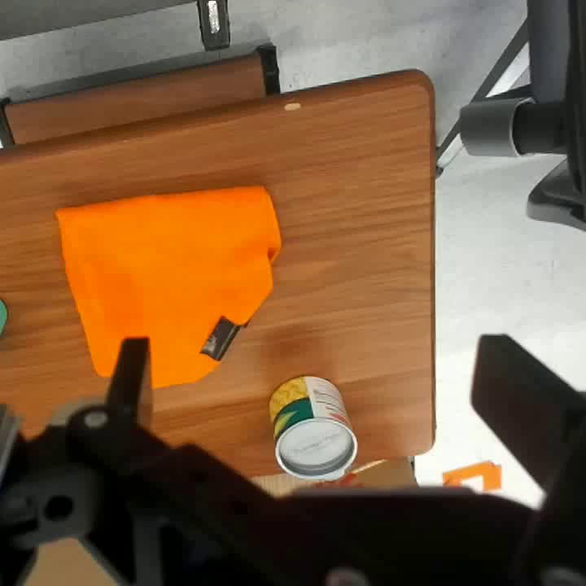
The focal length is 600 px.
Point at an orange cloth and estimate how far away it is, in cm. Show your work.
Pixel: (168, 277)
Opposite edges: (75, 304), (272, 273)
Apparent size = √((272 − 75)² + (304 − 273)²) = 199 px
Physical size ≈ 15.7 cm
Distance from the camera = focal length × physical size / apparent size = 600 × 15.7 / 199 = 47.3 cm
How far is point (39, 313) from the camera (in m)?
0.491
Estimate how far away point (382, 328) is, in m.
0.499
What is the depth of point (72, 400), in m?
0.528
